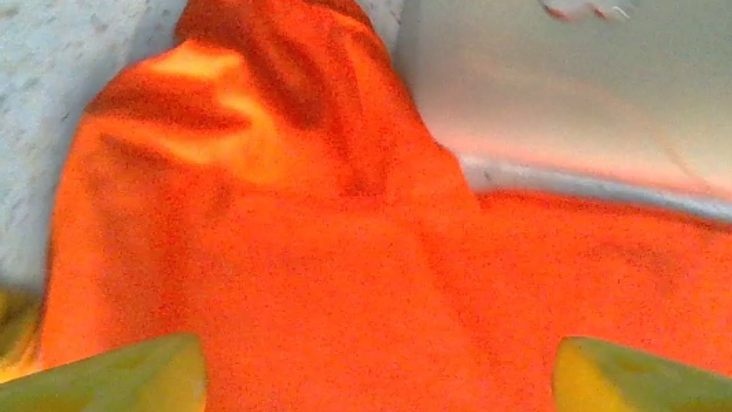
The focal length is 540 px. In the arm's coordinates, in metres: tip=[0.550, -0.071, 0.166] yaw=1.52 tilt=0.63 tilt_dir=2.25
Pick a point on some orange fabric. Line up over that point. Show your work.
Orange fabric: at (258, 199)
Going straight down, the gripper lands at: (214, 229)
Offset right in the image ≈ 0.018 m
Offset up in the image ≈ 0.012 m
Image right, in the arm's axes = (cos(yaw), sin(yaw)) = (cos(1.52), sin(1.52)) = (0.051, 0.999)
Image up, in the arm's axes = (-sin(yaw), cos(yaw)) = (-0.999, 0.051)
Move = offset right × image right + offset up × image up = 0.018 × (0.051, 0.999) + 0.012 × (-0.999, 0.051) = (-0.011, 0.019) m
Goal = tip + move = (0.550, -0.071) + (-0.011, 0.019) = (0.539, -0.052) m
Distance to move = √((-0.011)² + 0.019²) = 0.022 m
Lined up to begin with (within 0.02 m)? 0.022 ≥ 0.02, so no
